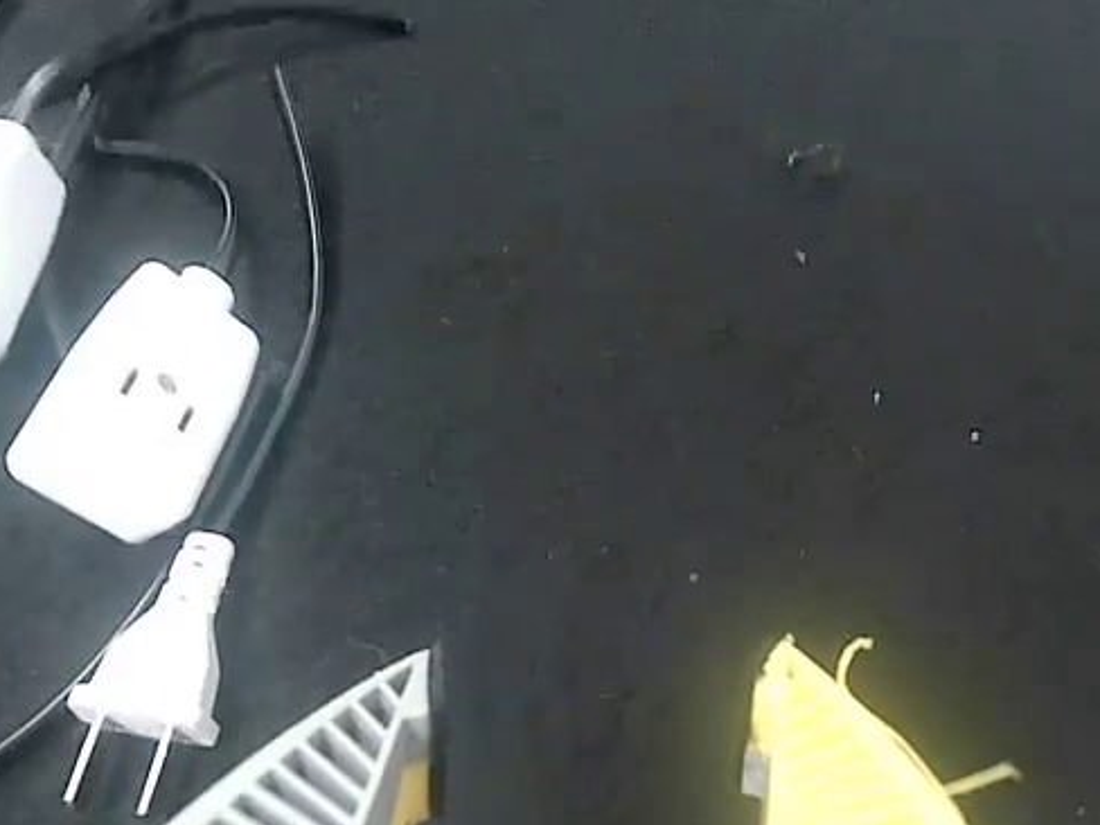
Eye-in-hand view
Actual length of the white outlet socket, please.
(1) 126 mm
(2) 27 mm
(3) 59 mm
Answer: 3
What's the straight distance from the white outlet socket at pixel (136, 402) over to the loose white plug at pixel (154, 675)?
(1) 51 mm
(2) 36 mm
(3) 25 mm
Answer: 1
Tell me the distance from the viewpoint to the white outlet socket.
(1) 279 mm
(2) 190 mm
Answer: 2
